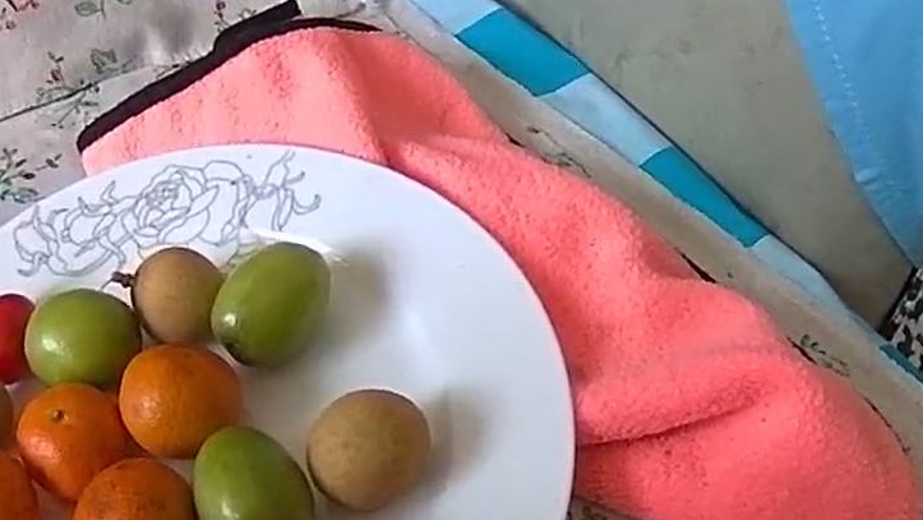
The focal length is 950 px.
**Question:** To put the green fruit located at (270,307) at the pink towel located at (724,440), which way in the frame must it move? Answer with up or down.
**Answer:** down

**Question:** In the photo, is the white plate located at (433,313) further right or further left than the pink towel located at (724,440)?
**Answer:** left

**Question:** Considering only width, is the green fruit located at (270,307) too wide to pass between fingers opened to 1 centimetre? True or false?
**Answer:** true

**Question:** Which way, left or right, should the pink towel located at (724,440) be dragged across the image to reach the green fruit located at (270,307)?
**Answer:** left

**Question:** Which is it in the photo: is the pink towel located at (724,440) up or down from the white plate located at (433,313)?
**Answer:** down

